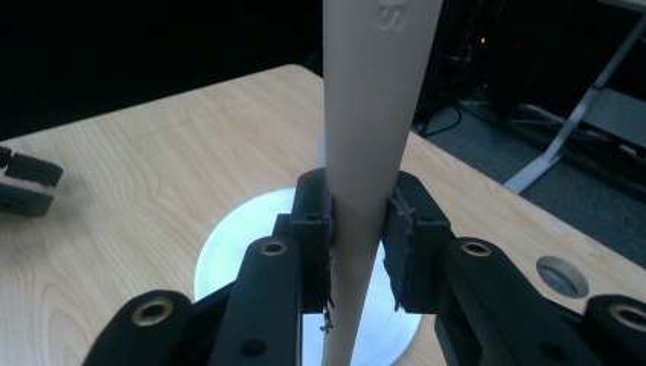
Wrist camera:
> which of the point at 416,224 and the point at 243,67 does the camera see from farther away
Return JSON.
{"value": "point at 243,67"}
> How far is it from the point at 40,96 over to the handle seen at 364,153 in mm? Return JSON.
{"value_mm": 1473}
> Which is the more distant of the handle seen at 364,153 and the point at 625,61? Return JSON.
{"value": "point at 625,61"}
